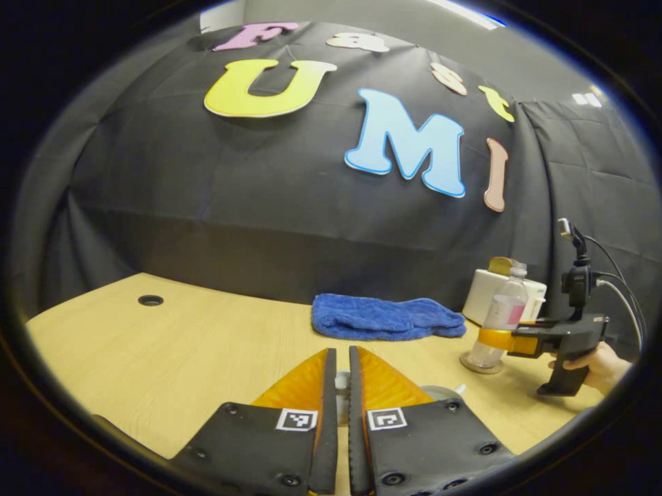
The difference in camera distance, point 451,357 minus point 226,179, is -15.0 cm.
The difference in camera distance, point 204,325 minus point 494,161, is -26.2 cm.
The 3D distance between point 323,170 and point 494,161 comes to 63.4 cm.
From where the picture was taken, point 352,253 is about 53.5 cm away.
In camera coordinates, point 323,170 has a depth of 50.1 cm.
